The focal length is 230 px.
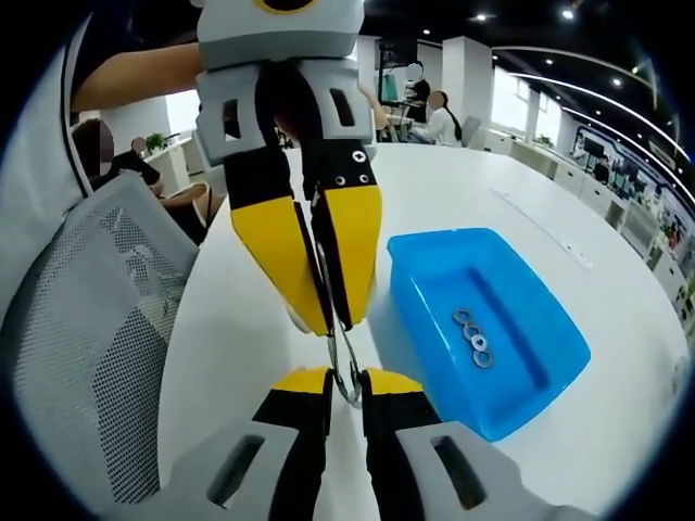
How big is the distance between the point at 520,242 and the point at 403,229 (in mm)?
195

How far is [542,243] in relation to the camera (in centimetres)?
28.4

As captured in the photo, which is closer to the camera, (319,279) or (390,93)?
(319,279)

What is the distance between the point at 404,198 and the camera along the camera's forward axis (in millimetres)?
376

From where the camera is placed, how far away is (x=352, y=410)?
132mm

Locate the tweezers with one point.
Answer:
(344,365)

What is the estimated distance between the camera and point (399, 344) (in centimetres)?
17.2

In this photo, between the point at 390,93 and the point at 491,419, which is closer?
the point at 491,419

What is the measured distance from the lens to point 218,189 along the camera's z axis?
7.0 centimetres

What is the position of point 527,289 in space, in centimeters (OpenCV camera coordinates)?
(16.0, 2.1, 16.1)

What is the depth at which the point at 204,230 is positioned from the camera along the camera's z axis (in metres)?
0.80

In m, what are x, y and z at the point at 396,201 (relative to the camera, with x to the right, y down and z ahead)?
(0.078, -0.106, 0.365)

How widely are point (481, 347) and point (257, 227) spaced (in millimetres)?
180

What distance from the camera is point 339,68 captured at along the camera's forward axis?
0.278 feet

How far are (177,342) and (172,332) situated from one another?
0.052 ft

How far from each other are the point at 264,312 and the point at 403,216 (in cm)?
23.2

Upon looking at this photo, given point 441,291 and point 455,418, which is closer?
point 455,418

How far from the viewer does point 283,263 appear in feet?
0.23
